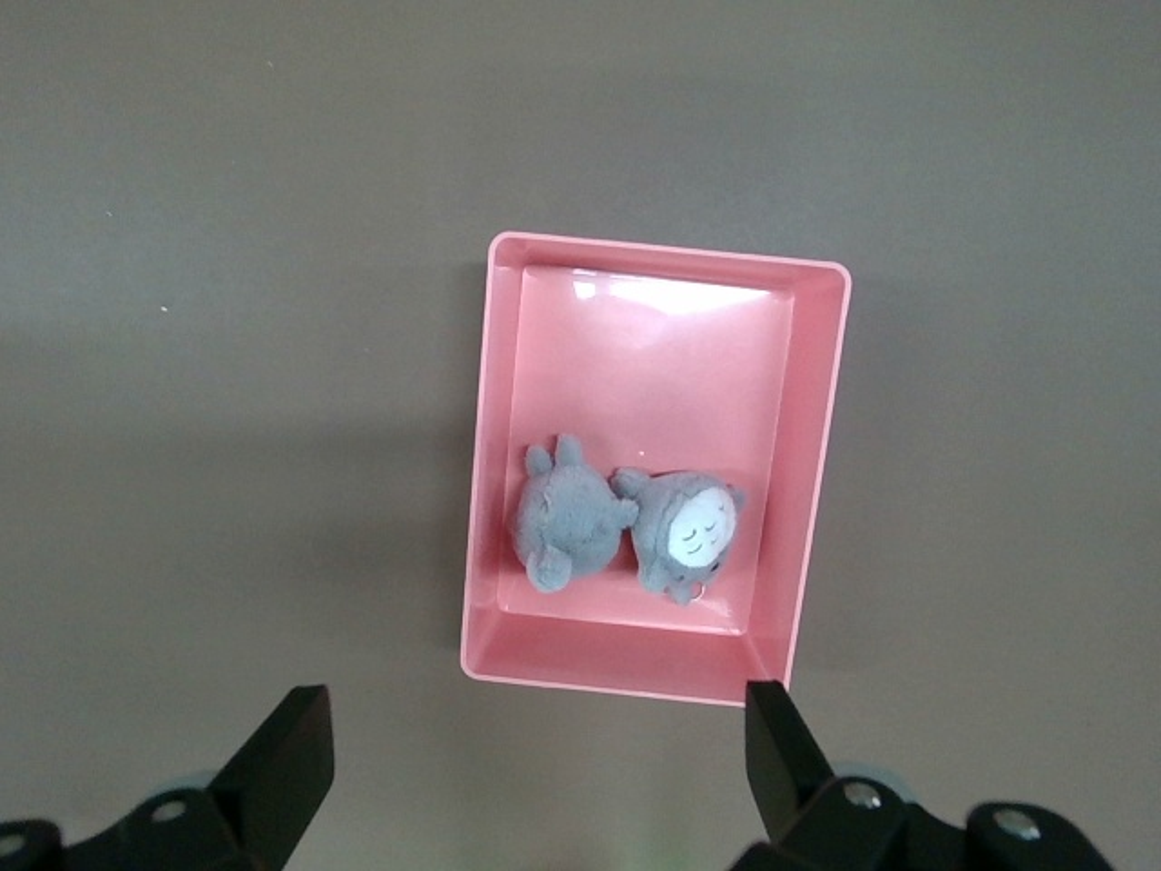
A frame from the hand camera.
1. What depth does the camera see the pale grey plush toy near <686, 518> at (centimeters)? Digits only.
52.2
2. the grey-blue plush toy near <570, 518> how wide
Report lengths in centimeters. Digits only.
8.9
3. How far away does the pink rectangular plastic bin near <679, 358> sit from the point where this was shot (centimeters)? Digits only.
57.1
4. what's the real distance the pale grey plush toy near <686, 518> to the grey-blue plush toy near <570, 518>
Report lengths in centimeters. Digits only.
8.6
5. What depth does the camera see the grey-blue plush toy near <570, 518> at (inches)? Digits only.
20.8
